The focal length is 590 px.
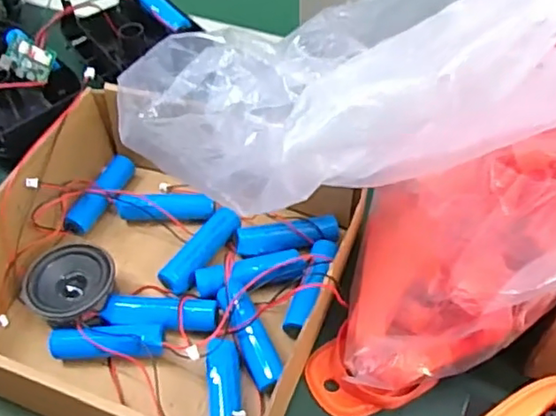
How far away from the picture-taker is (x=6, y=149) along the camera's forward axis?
1.414 feet

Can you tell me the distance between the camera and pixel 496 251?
0.991 ft

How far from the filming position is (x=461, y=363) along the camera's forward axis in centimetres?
31.9

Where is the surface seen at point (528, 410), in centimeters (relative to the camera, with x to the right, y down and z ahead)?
(11.5, 9.5, 27.6)

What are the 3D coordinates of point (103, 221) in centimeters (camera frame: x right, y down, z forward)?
(-12.6, 1.1, 41.5)

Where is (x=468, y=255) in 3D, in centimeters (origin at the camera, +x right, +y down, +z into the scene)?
(9.6, 2.6, 30.8)

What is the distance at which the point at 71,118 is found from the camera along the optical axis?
0.400 metres

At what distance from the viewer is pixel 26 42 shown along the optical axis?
48.8 centimetres

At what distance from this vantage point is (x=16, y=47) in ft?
1.615

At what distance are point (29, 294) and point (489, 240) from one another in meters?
0.260

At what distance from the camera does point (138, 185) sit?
0.430 metres

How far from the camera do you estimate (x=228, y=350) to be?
1.063 feet

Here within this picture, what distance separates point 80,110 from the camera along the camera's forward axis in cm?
40.8
